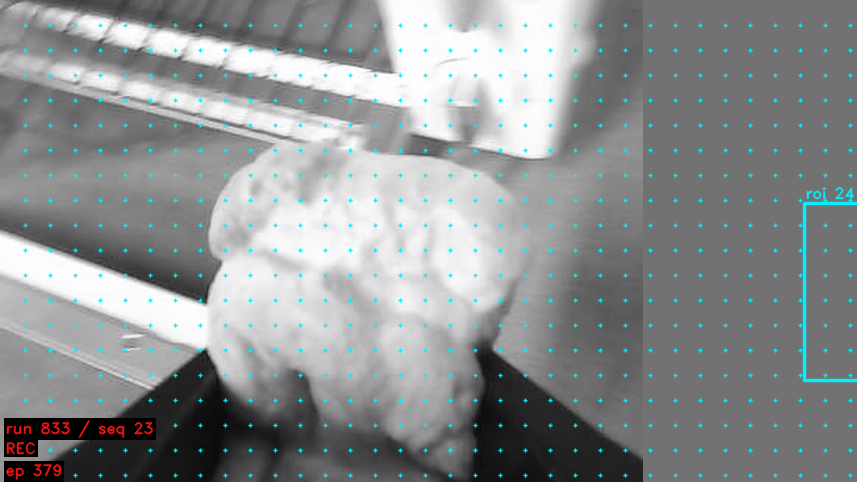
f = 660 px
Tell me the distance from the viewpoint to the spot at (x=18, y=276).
36.4 centimeters
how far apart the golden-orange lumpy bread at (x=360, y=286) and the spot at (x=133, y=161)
33.7 centimeters
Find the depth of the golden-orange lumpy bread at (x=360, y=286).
8.9 centimeters
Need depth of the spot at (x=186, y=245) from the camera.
37.0 centimeters
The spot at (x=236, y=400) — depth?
9.7 centimeters
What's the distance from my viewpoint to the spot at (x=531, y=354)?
30.6 centimeters
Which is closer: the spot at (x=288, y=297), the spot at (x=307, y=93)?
the spot at (x=288, y=297)
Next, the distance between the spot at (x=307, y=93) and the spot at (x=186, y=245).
10.7 centimeters
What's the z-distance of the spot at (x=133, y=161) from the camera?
39.9 centimeters
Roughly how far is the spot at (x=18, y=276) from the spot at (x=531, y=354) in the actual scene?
26.6 centimeters
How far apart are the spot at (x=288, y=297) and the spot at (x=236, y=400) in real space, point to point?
2.0 centimeters
